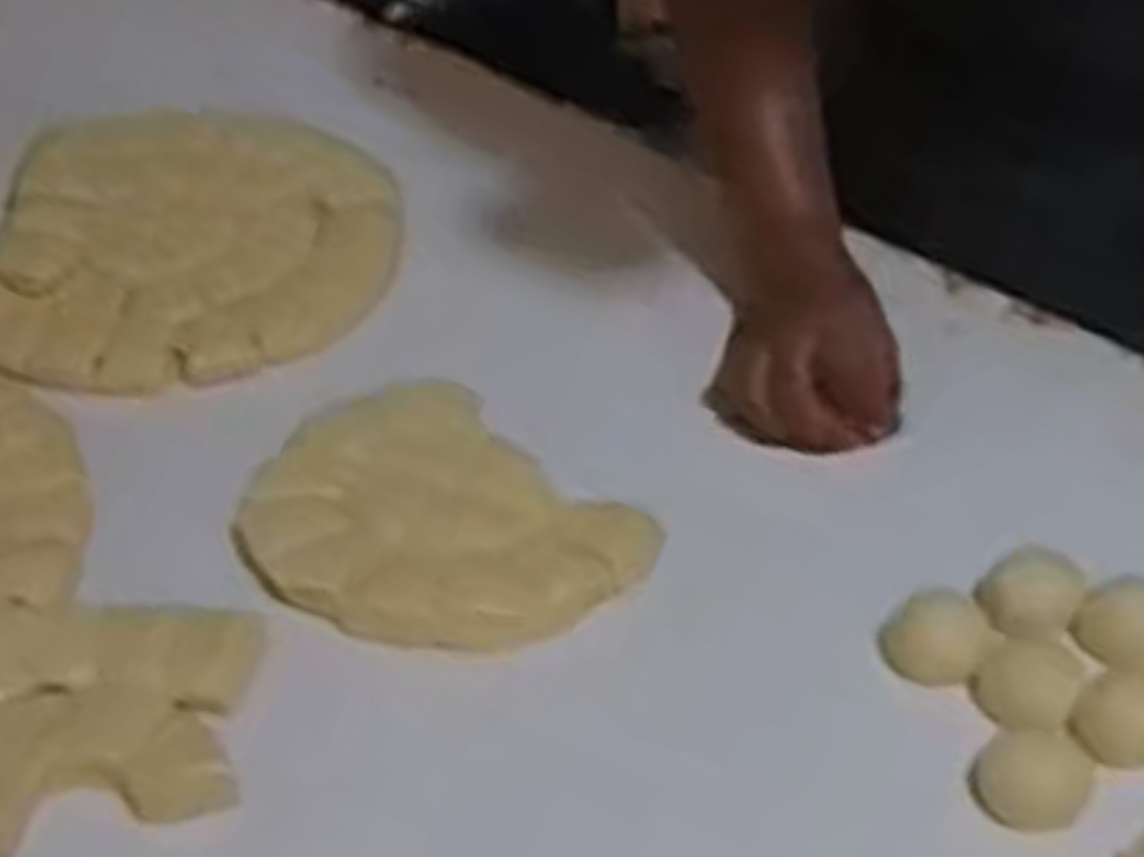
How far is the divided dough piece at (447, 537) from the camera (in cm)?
93.5
